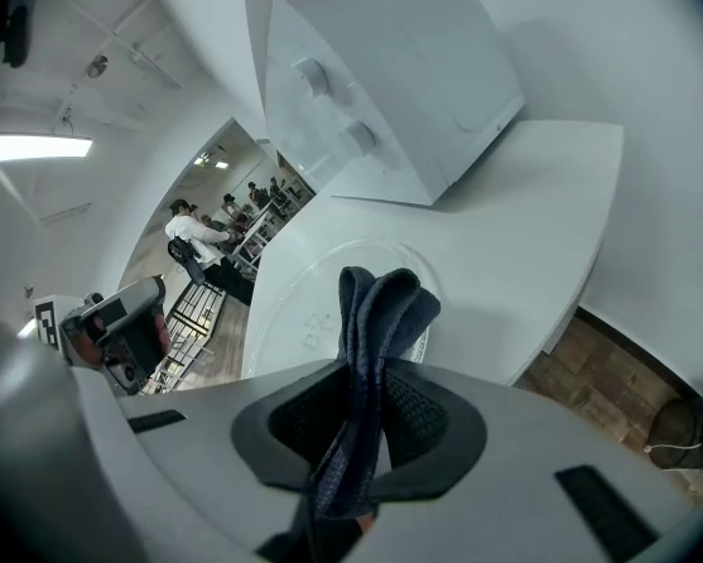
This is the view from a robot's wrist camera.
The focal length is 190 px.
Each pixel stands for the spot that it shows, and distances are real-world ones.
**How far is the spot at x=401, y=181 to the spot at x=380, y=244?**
8.1 centimeters.

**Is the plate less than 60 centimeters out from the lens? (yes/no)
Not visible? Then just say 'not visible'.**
Yes.

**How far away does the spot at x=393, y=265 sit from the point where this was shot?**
19.7 centimeters.

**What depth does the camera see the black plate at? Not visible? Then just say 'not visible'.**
not visible

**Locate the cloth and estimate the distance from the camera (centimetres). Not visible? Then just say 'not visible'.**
x=386, y=306, 9.5 centimeters

